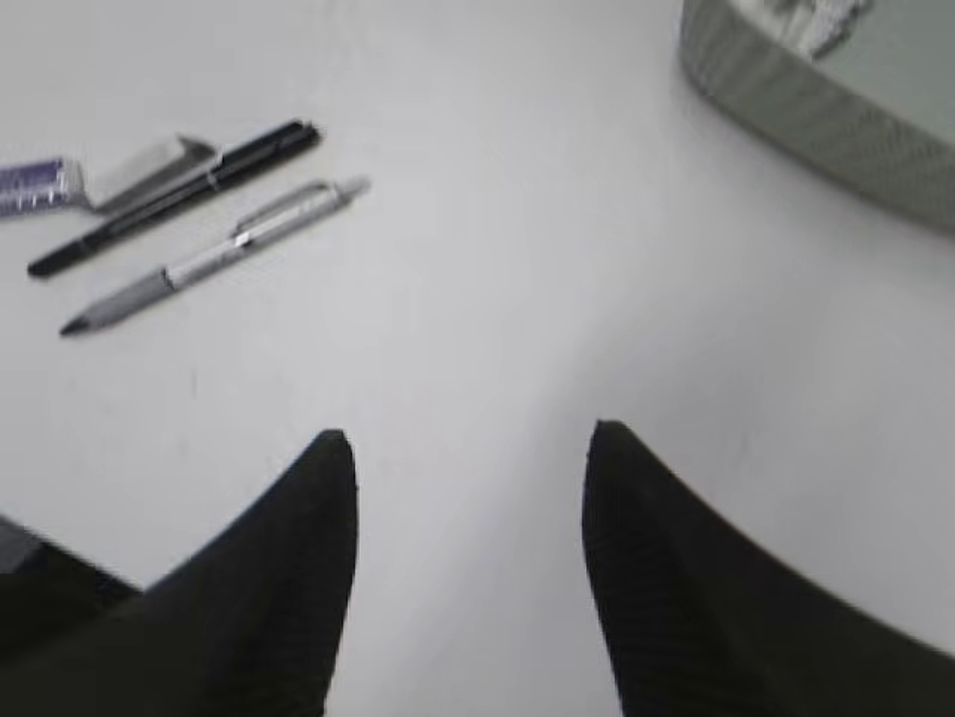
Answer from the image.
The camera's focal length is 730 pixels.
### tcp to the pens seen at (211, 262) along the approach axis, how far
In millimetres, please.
That'd be 202 millimetres.

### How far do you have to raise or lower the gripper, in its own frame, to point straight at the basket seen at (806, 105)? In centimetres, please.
Move 4.0 centimetres up.

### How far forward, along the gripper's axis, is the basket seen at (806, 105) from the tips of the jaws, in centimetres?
15.5 centimetres from the fingertips.

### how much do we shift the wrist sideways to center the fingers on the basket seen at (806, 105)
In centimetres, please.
Approximately 11.5 centimetres right.

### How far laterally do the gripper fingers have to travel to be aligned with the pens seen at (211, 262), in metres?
0.109 metres left, approximately.

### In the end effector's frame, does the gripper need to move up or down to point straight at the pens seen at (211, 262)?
You'd move down.

